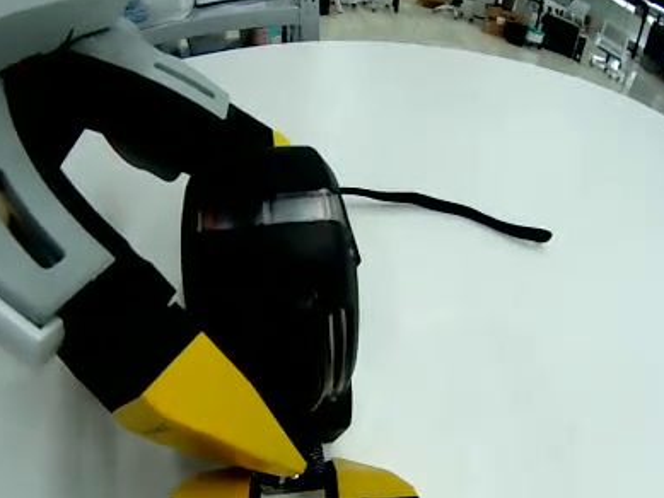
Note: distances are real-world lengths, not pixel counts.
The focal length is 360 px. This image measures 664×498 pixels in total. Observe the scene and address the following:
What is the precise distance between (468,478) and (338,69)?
1.231 feet

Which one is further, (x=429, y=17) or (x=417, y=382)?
(x=429, y=17)

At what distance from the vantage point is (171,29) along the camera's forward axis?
2.525ft

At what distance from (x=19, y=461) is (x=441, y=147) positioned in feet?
1.07

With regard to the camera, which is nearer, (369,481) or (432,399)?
(369,481)

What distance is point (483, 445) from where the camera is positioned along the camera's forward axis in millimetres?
122

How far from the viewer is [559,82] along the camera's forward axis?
0.44m

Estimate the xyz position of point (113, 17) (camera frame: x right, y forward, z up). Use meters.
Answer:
(-0.077, 0.097, 0.091)

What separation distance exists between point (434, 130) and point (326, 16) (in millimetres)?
3863

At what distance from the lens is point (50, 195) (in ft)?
0.20

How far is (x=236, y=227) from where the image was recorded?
0.274 feet

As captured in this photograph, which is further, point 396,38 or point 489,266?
point 396,38

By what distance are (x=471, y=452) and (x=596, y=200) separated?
0.777 ft

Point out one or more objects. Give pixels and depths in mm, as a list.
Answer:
- case (275, 301): 81 mm

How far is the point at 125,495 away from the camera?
0.325 ft

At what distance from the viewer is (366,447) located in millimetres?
122

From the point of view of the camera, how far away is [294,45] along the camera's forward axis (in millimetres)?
418

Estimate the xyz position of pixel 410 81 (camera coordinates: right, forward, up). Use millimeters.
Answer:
(84, 344, 177)
